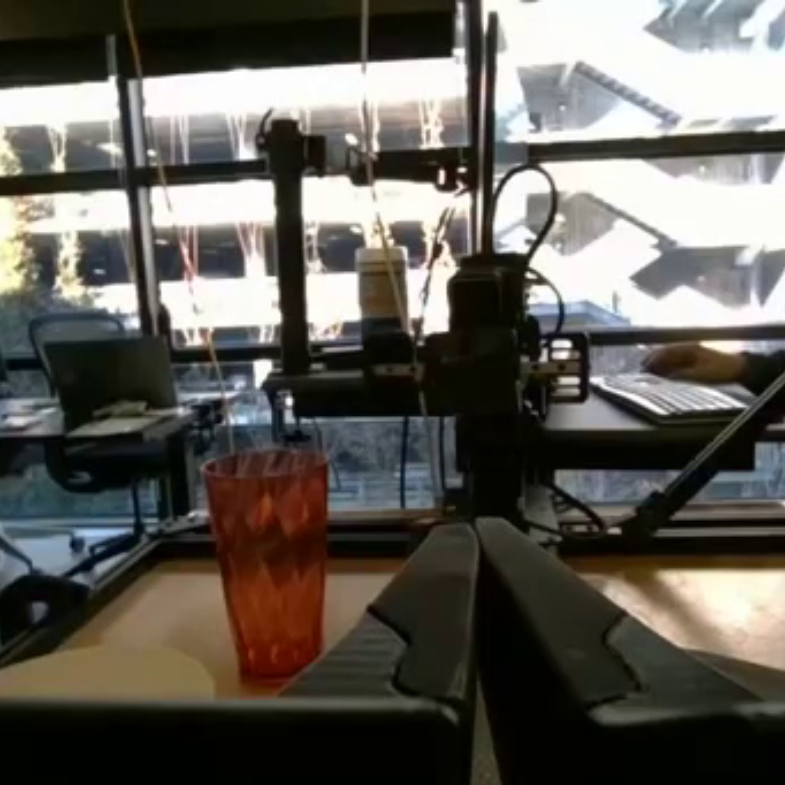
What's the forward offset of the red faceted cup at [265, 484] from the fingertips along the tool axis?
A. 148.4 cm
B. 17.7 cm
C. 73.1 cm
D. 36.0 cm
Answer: D
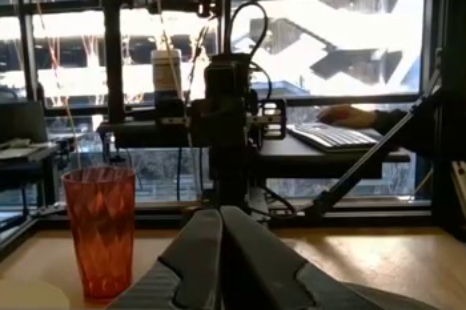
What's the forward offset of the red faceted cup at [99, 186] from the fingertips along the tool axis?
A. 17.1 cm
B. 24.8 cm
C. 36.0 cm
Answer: C
